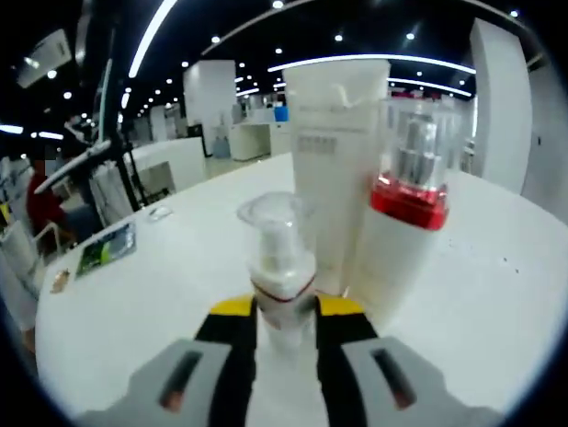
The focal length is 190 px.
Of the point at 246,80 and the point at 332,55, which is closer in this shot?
the point at 332,55

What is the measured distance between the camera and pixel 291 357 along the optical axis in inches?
4.73

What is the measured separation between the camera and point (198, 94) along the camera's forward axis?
11.109 feet

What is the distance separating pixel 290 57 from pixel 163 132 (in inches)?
155.92

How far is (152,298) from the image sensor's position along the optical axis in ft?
0.55

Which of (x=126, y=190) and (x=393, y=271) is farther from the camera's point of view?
(x=126, y=190)

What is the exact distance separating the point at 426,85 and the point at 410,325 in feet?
21.18

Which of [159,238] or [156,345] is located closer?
[156,345]

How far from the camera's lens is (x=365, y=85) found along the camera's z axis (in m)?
0.07

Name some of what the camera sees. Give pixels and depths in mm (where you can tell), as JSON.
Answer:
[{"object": "tall white tube", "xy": [329, 167], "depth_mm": 90}, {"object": "white table", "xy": [505, 305]}, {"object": "red collar", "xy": [408, 206], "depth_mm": 63}, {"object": "small clear-capped white pump bottle", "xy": [279, 268]}]

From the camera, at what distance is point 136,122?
3.49 m

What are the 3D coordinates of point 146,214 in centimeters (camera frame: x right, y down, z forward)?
(-30.4, 0.4, 34.7)

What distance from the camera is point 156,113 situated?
12.476ft

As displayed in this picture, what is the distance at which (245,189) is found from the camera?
42.0 cm

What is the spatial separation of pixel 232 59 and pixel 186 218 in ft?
16.79

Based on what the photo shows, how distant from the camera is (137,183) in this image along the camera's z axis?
3.753ft

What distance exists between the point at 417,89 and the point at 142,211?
21.155 ft

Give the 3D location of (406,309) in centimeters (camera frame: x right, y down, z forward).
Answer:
(11.7, 9.3, 14.0)
